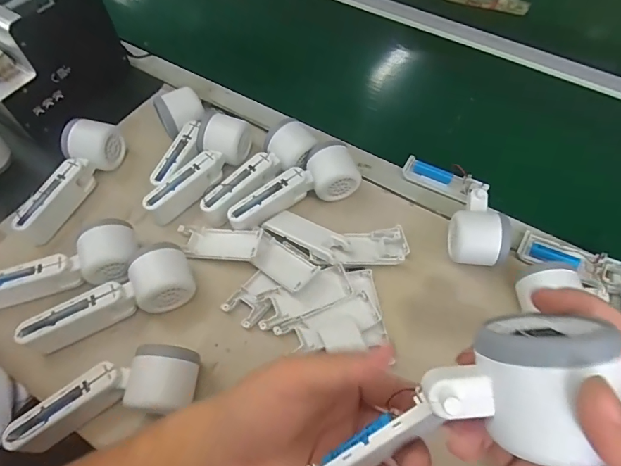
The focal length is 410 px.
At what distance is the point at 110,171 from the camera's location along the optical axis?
54.1 centimetres

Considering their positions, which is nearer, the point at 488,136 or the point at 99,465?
the point at 99,465

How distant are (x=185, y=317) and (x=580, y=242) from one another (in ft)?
2.009

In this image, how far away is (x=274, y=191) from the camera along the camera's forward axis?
1.577 ft

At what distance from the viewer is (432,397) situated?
18.5 centimetres

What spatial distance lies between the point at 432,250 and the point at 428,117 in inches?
14.50

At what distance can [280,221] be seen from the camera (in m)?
0.476

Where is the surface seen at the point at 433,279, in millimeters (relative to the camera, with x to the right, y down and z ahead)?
(138, 52, 462)

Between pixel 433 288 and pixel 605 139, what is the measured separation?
41.8 centimetres

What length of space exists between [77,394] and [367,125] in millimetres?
599

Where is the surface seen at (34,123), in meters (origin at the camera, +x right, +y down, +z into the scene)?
(-0.367, -0.145, 0.547)

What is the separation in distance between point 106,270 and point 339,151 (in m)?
0.288

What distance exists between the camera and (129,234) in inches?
17.00

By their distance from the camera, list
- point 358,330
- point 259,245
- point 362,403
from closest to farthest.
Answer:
point 362,403
point 358,330
point 259,245

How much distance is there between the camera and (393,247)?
0.469 metres

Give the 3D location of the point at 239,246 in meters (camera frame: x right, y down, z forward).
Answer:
(-0.082, 0.016, 0.471)

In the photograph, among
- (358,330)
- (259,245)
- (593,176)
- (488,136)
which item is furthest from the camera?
(488,136)

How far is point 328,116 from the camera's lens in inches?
28.85

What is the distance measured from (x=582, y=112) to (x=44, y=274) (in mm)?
776

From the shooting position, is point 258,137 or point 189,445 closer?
point 189,445

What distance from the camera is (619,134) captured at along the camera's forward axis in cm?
62.3

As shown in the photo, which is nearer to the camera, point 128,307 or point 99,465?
point 99,465

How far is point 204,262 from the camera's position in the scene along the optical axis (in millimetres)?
467
